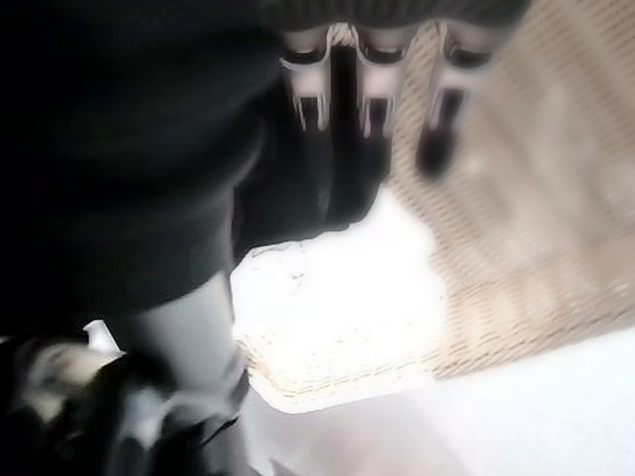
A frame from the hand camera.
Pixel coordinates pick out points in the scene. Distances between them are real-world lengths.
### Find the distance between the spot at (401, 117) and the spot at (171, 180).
around 0.258 meters

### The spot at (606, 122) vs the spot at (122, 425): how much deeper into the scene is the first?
around 0.166 meters

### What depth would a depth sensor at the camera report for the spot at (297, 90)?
around 0.130 meters

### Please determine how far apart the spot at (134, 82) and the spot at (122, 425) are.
around 0.083 meters

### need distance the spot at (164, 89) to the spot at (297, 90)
around 0.063 meters

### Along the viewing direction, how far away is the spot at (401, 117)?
around 0.314 meters

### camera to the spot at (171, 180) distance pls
around 0.086 meters

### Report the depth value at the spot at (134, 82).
around 0.072 meters

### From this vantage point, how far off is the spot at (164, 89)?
around 0.074 meters

